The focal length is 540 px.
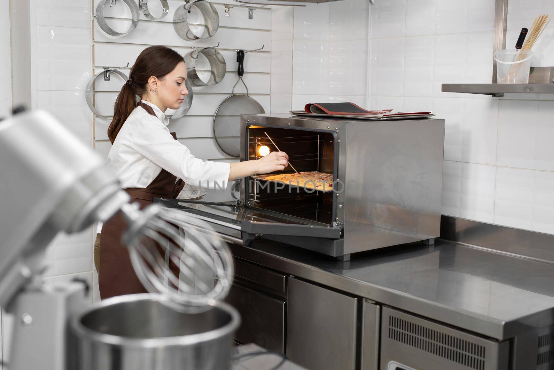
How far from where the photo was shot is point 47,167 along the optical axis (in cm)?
58

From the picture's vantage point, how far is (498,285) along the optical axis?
5.35ft

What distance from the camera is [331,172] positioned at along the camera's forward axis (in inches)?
87.9

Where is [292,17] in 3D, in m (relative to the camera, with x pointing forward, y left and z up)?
(2.69, -0.08, 0.83)

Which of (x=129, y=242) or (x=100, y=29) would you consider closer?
(x=129, y=242)

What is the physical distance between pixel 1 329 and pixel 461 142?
6.79ft

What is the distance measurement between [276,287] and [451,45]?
1208mm

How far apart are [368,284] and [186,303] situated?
92cm

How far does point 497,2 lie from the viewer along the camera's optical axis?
1.95m

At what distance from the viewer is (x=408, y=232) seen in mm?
1933

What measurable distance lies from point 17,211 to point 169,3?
2048 mm

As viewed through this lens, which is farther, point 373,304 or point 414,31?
point 414,31

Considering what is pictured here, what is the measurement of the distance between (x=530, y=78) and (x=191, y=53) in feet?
4.68

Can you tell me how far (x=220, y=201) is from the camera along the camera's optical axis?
8.57ft

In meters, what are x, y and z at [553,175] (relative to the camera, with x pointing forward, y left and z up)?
(1.88, -0.96, 0.03)

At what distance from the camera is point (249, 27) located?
106 inches

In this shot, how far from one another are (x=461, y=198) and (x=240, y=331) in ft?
3.38

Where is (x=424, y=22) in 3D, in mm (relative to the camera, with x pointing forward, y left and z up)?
(2295, -628, 690)

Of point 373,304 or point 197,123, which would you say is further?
point 197,123

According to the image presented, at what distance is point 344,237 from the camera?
5.74 feet

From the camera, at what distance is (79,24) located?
226 cm

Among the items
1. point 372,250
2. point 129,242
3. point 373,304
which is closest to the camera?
point 129,242

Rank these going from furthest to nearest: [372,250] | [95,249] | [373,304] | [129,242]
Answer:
[95,249], [372,250], [373,304], [129,242]
